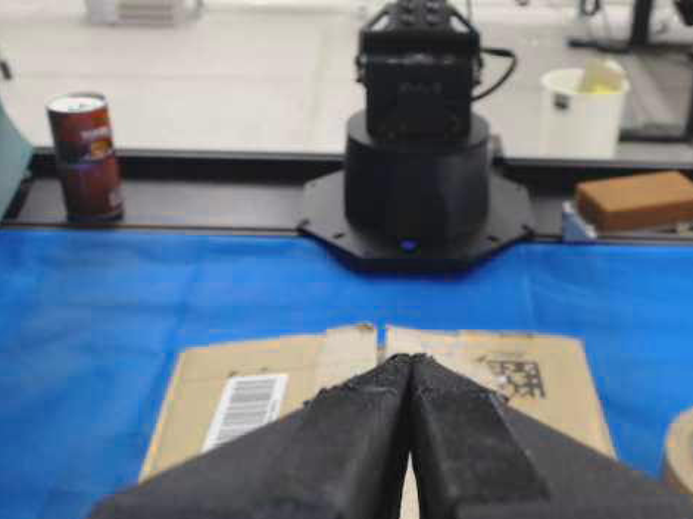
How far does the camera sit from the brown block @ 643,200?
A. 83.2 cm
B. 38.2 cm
A. 83.2 cm
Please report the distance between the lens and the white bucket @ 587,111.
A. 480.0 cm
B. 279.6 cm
B. 279.6 cm
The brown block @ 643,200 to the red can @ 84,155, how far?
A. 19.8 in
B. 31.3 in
A. 19.8 in
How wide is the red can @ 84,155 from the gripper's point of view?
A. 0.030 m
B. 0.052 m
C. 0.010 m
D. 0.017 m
B. 0.052 m
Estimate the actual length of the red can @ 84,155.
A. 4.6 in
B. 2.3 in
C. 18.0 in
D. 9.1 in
A. 4.6 in
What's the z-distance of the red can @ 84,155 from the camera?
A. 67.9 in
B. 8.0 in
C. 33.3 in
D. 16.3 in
C. 33.3 in
